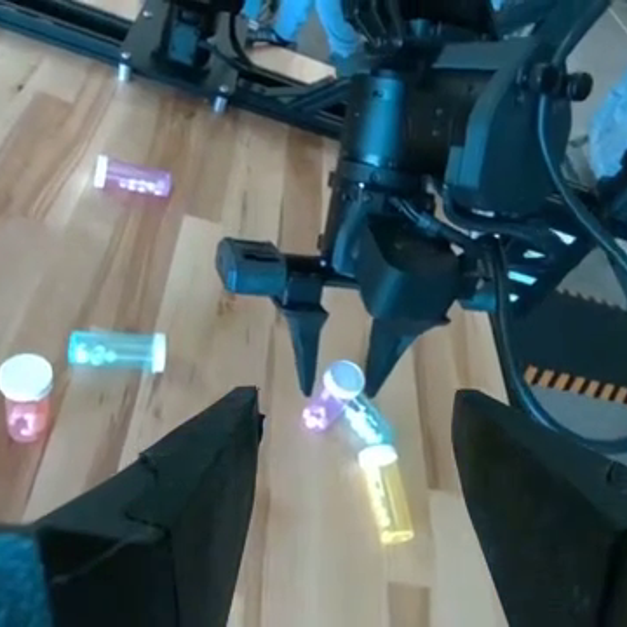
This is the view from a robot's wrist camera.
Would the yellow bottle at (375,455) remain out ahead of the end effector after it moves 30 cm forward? No.
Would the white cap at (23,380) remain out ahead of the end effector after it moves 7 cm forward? Yes.
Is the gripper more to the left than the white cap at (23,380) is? No.
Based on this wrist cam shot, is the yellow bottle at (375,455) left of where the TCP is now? No.
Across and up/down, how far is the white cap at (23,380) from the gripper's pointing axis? 16.8 cm left, 8.0 cm down.
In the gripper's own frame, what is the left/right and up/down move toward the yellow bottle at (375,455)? 3.3 cm right, 17.9 cm down.
